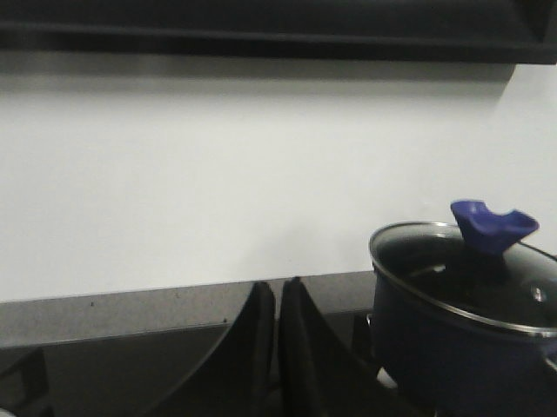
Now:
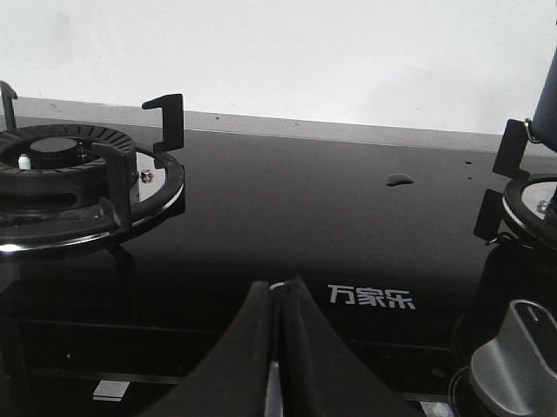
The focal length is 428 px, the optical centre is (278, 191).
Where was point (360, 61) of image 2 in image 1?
[231, 229]
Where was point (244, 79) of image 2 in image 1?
[117, 260]
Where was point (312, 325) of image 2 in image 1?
on the gripper
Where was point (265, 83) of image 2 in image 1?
[140, 260]
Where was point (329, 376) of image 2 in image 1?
on the gripper
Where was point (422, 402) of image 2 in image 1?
out of view
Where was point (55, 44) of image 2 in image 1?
out of view
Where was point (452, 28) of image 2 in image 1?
[307, 193]
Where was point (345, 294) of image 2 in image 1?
out of view
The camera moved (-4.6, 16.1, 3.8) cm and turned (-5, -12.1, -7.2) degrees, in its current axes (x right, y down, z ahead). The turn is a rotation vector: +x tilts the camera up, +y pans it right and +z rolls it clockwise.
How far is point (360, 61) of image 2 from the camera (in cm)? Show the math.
Match in image 1: (231, 229)
Lens distortion: small
Corrected for the turn = (231, 229) rotated by (5, 12.1, 7.2) degrees = (320, 191)
Disparity in y = 191 - 61 = 130 px
Pixels from centre = 191 - 191 = 0 px
Depth = (focal length · move down - pixels from centre · move ahead) / disparity = (428 · 16.1 - 0 · 3.8) / 130 = (6890.8 - 0) / 130 = 6890.8 / 130 = 53.0 cm
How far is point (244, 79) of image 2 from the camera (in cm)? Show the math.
Match in image 1: (117, 260)
Lens distortion: small
Corrected for the turn = (117, 260) rotated by (5, 12.1, 7.2) degrees = (210, 205)
Disparity in y = 205 - 79 = 126 px
Pixels from centre = 205 - 191 = 14 px
Depth = (focal length · move down - pixels from centre · move ahead) / disparity = (428 · 16.1 - 14 · 3.8) / 126 = (6890.8 - 53.2) / 126 = 6837.6 / 126 = 54.3 cm
